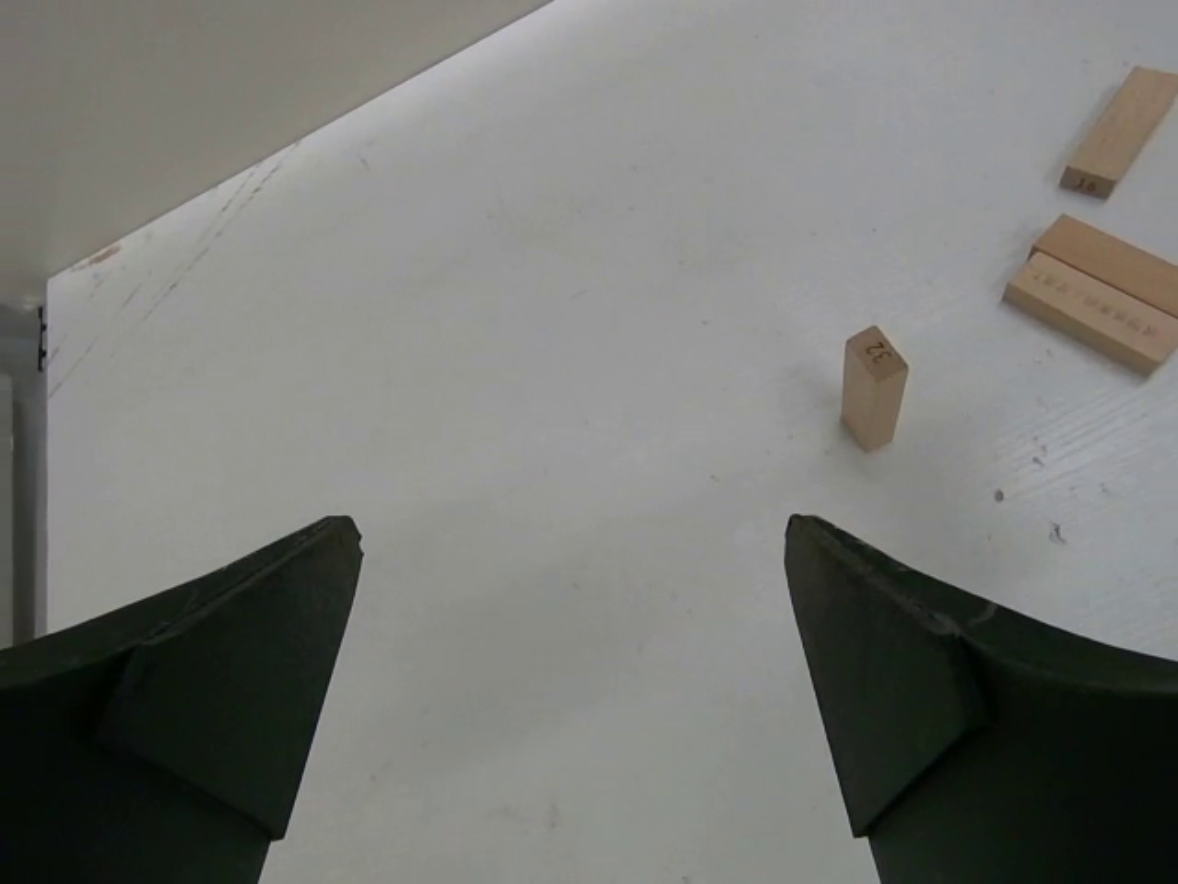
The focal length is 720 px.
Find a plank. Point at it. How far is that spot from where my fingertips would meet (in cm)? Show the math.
Where the fingertips would meet: at (565, 531), depth ~ 14.9 cm
Plank: at (1050, 290), depth ~ 34.5 cm
Ahead = object depth - fingertip depth = 34.5 - 14.9 = 19.6 cm
Right of the fingertips ~ 22.7 cm
Down from the fingertips ~ -9.5 cm
Distance = sqrt(ahead**2 + right**2 + down**2) = sqrt(19.6**2 + 22.7**2 + (-9.5)**2) = 31.5 cm
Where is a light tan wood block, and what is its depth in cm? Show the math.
Pixel: (1143, 100)
Opposite edges: (1099, 116), (1142, 145)
Size in the image = sqrt((1142 - 1099)**2 + (145 - 116)**2) = 52 px
Real size ~ 2.6 cm
Depth = focal length * real size / size in the image = 720 * 2.6 / 52 = 36.0 cm
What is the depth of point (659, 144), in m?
0.470
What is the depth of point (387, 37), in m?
0.535
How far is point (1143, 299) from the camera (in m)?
0.331
